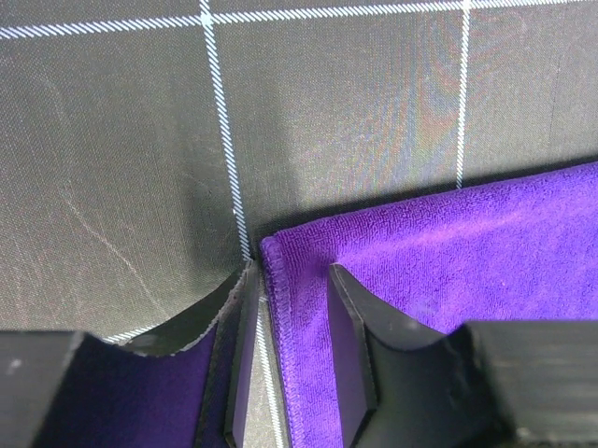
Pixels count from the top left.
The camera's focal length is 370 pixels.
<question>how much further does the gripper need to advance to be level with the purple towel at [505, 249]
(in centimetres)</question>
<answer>3.1 cm.</answer>
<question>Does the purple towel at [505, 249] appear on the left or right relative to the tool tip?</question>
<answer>right</answer>
